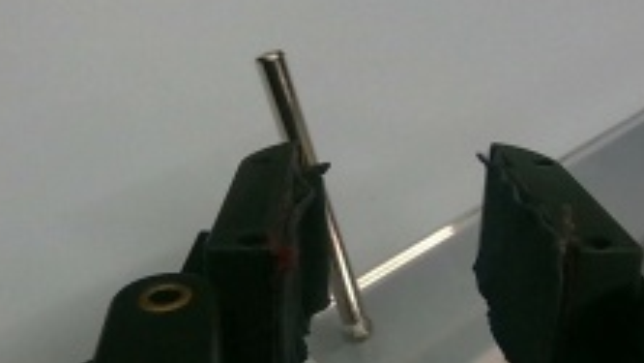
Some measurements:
Q1. Less than 3 inches from the camera: is that where the surface at (213, 97) is? (yes/no)
A1. No

Q2. Report the depth difference of the surface at (584, 71) with respect to the surface at (471, 187). Tell me briefly.
A2. 1.5 inches farther.

Q3. Is the surface at (187, 132) less than 19 inches away from where the picture was taken? (yes/no)
A3. Yes

Q4. Distance from the surface at (503, 65) to the surface at (584, 71)? Tell me briefly.
A4. Looks like 1.2 inches.

Q5. ok so the surface at (390, 349) and the surface at (503, 65), which one is further away from the camera in this shot
Answer in a sentence.
A5. The surface at (503, 65) lies farther out.

Q6. What distance is the surface at (427, 352) from the camera at? Answer in a sentence.
A6. It's 6.2 inches away.

